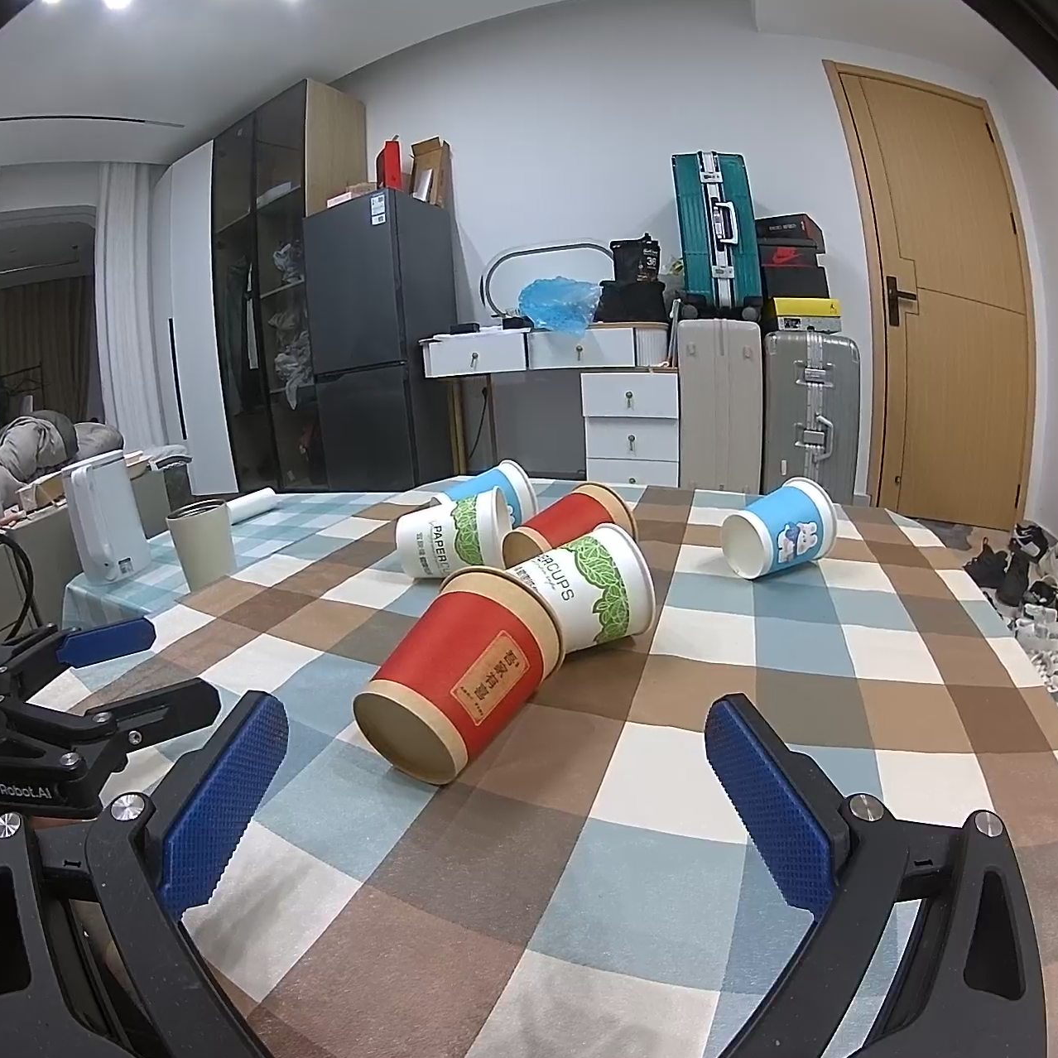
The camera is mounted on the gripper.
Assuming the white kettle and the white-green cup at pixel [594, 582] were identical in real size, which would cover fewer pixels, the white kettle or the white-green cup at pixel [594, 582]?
the white kettle
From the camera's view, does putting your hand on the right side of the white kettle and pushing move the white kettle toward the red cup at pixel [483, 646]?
no
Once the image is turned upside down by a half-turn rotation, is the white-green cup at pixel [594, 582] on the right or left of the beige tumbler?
left
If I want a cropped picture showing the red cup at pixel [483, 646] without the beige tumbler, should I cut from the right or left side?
left
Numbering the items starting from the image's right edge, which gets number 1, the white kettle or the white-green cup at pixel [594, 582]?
the white-green cup
